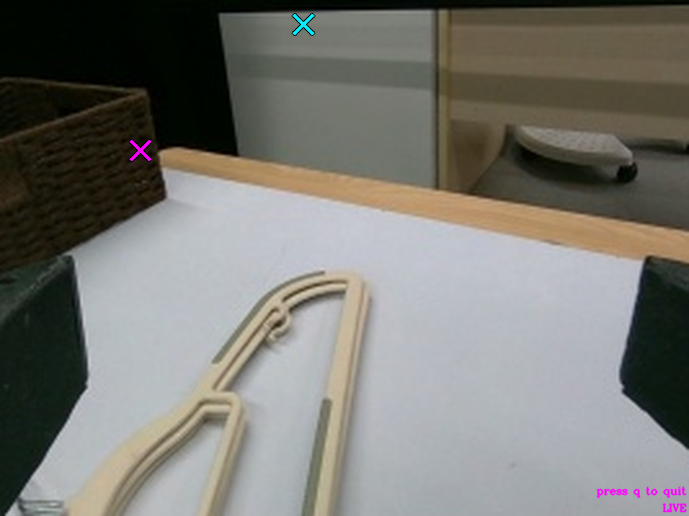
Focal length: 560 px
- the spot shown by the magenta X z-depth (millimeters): 550
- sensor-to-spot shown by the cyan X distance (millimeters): 1601
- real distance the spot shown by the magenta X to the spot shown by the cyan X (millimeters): 1199
